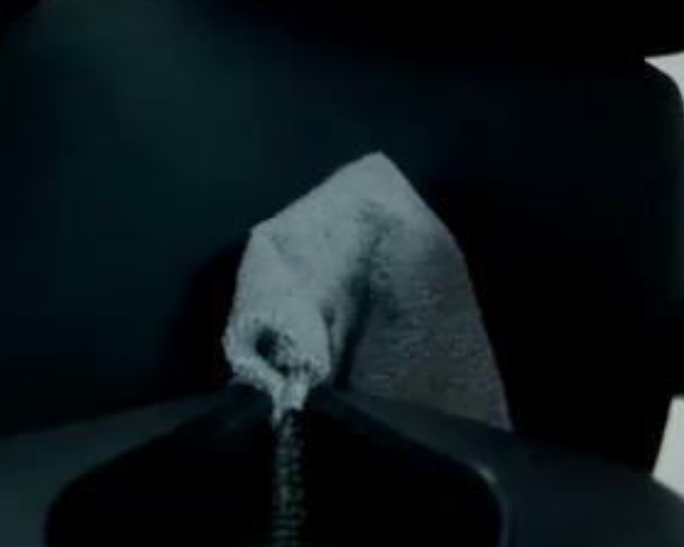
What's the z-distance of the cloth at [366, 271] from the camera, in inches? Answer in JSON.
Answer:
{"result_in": 5.2}
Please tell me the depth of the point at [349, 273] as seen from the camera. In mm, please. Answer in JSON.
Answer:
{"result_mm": 128}
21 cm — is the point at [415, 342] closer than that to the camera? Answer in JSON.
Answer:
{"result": true}
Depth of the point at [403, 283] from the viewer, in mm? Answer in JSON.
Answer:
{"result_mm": 131}
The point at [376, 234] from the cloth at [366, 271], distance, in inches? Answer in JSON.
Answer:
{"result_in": 0.5}
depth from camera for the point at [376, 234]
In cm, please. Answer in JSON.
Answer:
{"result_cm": 13.1}
